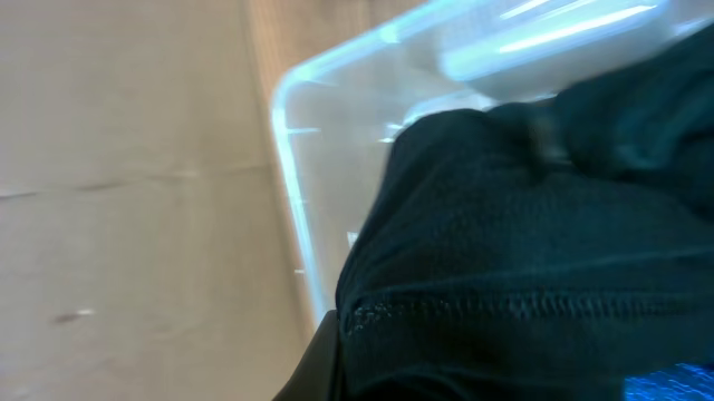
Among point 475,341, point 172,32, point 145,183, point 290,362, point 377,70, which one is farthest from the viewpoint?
point 290,362

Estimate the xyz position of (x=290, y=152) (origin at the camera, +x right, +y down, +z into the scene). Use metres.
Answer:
(-0.041, -0.030, 0.216)

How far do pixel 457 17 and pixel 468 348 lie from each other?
129 millimetres

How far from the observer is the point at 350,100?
0.223 metres

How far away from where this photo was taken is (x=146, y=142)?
342 millimetres

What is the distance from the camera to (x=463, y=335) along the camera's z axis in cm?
7.4

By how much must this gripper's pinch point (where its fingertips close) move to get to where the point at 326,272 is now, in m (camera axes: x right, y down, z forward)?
(-0.020, 0.011, 0.136)

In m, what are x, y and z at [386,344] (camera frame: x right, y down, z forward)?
(0.006, 0.029, 0.073)

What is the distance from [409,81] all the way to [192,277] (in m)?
0.296

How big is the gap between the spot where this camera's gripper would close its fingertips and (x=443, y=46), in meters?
0.135

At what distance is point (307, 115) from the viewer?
0.216m

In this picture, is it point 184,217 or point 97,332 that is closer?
point 97,332

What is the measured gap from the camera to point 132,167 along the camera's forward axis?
332 mm

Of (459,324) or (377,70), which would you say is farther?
(377,70)

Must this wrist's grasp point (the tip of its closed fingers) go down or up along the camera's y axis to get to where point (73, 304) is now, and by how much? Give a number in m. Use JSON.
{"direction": "down", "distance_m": 0.051}

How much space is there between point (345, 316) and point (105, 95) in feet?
1.132

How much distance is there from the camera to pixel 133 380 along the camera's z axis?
12.71 inches

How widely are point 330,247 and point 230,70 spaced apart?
27.9cm

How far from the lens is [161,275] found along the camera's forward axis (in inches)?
13.63

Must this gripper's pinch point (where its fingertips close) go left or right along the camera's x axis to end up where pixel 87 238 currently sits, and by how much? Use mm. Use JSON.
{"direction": "left", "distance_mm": 229}

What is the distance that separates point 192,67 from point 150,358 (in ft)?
0.954

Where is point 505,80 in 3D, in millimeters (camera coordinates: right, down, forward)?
(74, -61, 182)

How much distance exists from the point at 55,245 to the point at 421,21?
0.322m

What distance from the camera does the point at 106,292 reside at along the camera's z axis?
31.2 centimetres

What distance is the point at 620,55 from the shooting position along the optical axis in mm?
151

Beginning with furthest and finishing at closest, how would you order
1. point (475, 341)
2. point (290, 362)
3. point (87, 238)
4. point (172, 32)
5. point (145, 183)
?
point (290, 362) > point (172, 32) > point (145, 183) > point (87, 238) > point (475, 341)

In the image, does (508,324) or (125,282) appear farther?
(125,282)
